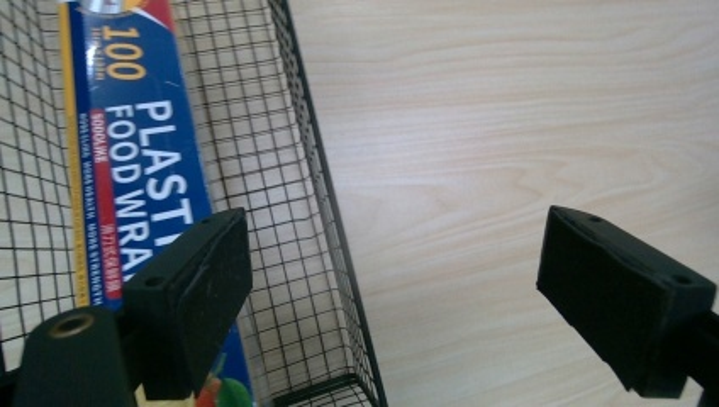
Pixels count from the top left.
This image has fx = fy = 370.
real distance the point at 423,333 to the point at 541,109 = 20.6 cm
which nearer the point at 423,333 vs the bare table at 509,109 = the point at 423,333
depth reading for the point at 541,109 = 30.5 cm
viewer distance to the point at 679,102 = 33.6 cm
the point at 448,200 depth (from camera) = 27.6 cm
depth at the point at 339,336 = 24.9 cm
